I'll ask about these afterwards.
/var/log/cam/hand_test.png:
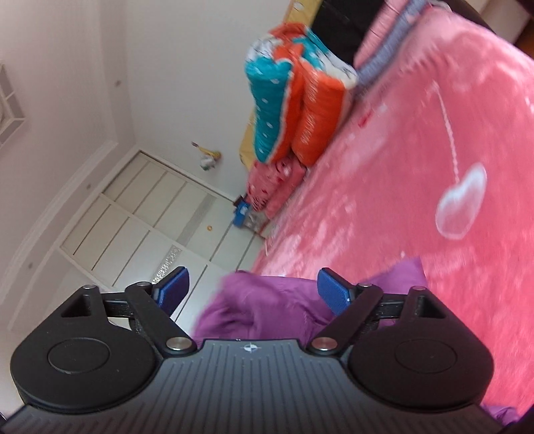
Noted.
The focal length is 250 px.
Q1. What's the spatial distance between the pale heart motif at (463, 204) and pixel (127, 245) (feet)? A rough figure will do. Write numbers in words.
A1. Nine feet.

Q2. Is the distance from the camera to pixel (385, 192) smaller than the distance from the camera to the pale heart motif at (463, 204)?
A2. No.

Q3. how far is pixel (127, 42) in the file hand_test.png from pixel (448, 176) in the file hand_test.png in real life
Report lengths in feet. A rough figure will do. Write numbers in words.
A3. Eight feet.

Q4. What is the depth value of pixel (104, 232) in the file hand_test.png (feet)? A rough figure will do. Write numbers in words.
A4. Eight feet.

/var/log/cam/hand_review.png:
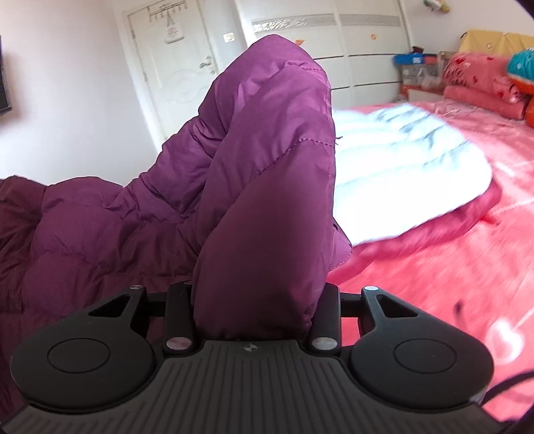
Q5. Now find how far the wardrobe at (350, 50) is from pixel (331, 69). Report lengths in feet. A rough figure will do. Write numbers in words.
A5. One foot.

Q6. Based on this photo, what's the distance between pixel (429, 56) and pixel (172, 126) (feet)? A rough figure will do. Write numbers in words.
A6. Nine feet.

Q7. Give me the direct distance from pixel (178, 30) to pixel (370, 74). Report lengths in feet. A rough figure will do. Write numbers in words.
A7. Six feet.

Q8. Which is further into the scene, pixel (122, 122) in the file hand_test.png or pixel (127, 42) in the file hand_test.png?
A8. Pixel (122, 122) in the file hand_test.png.

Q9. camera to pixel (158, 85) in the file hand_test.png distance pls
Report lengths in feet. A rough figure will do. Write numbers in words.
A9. Six feet.

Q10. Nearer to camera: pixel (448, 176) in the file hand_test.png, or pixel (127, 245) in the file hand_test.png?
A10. Pixel (448, 176) in the file hand_test.png.

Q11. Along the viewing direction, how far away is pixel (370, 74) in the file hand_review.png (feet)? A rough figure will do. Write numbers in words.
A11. Six feet.

